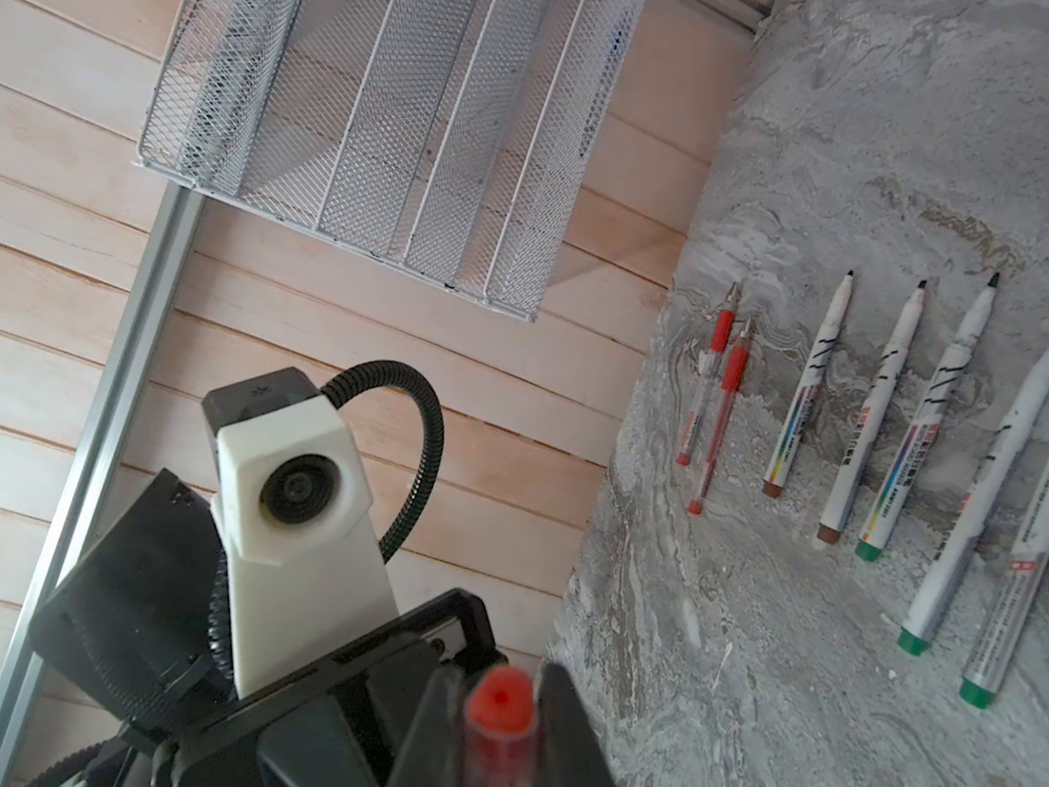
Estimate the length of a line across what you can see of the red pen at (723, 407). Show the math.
Actual size: about 13.3 cm
Edges: (694, 513), (748, 319)
Size in the image = sqrt((748 - 694)^2 + (513 - 319)^2) = 201 px
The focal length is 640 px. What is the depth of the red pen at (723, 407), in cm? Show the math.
Depth = focal length * actual size / size in the image = 640 * 13.3 / 201 = 42.3 cm
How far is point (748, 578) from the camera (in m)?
0.38
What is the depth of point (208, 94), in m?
0.45
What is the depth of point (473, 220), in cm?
55.2
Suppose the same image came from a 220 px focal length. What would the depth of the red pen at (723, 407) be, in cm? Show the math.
Depth = focal length * actual size / size in the image = 220 * 13.3 / 201 = 14.6 cm
